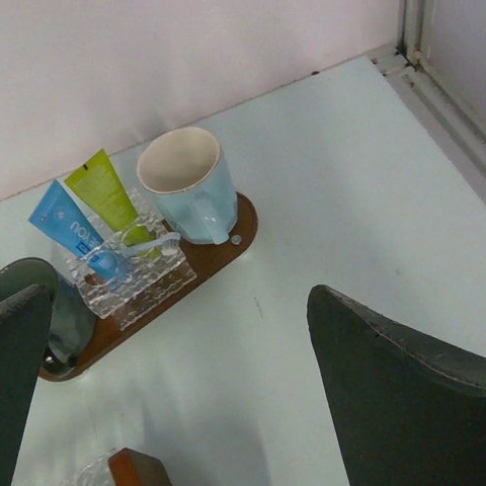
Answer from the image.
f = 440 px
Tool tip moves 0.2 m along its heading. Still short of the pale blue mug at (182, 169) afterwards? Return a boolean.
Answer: True
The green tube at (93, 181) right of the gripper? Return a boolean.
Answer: False
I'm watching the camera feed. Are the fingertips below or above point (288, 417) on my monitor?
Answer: Above
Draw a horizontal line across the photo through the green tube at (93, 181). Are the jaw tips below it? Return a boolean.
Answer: True
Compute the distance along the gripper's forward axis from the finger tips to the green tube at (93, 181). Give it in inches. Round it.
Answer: Approximately 8 in
